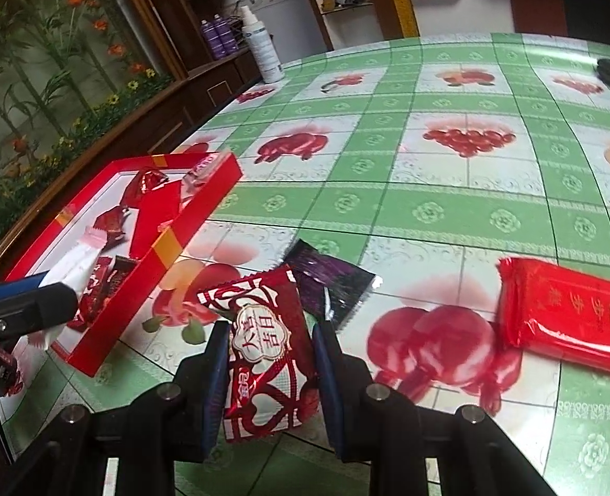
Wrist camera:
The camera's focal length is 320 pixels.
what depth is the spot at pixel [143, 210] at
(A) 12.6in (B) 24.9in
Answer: (A) 12.6in
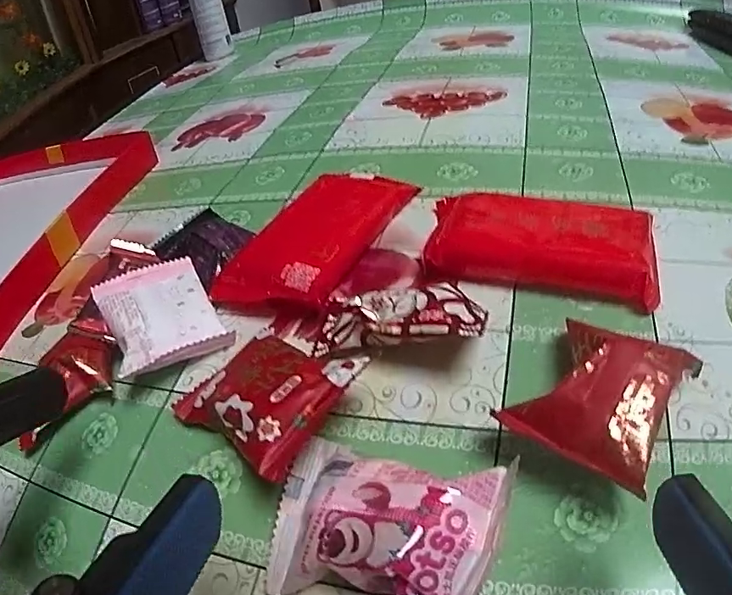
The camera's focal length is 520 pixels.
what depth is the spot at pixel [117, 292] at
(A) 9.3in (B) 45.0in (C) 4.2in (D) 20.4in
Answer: (A) 9.3in
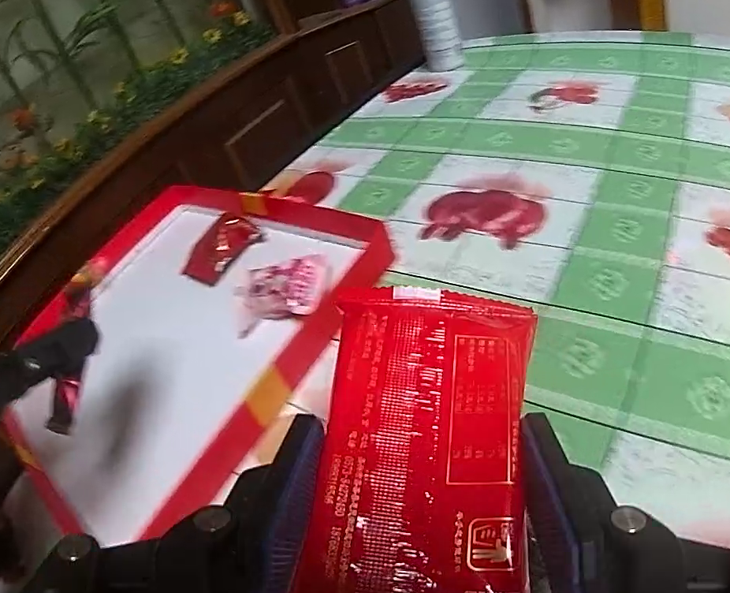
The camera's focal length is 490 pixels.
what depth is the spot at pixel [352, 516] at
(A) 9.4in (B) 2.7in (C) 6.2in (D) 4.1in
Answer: (D) 4.1in
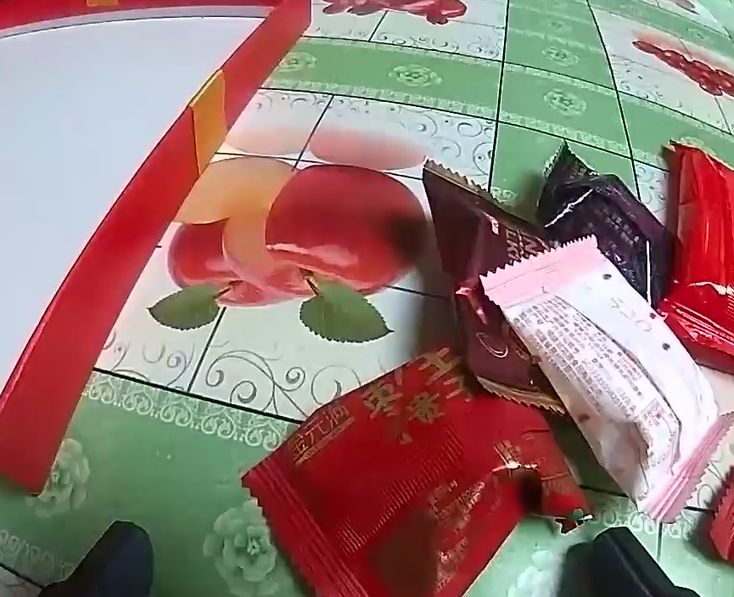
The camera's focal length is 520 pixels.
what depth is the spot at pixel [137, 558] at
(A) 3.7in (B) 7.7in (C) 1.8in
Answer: (A) 3.7in
